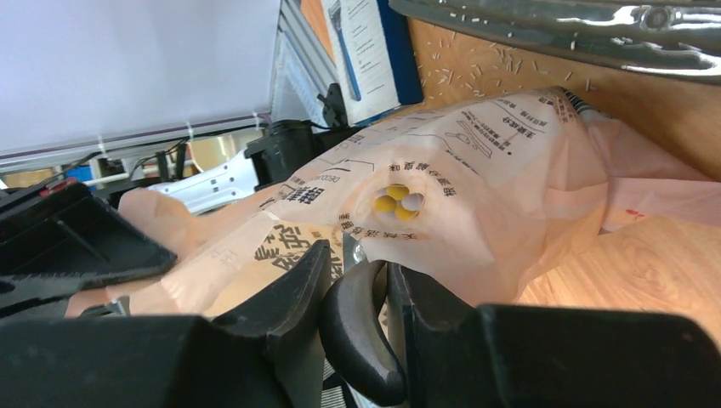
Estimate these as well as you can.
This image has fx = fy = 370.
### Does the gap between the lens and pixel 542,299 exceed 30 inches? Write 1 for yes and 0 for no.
0

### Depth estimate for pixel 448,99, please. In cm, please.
35.7 centimetres

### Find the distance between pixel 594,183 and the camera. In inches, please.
8.0 inches

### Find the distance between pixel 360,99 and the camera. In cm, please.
42.7 centimetres

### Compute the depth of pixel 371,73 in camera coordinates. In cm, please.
39.4 centimetres

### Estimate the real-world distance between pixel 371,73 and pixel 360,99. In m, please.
0.040 metres

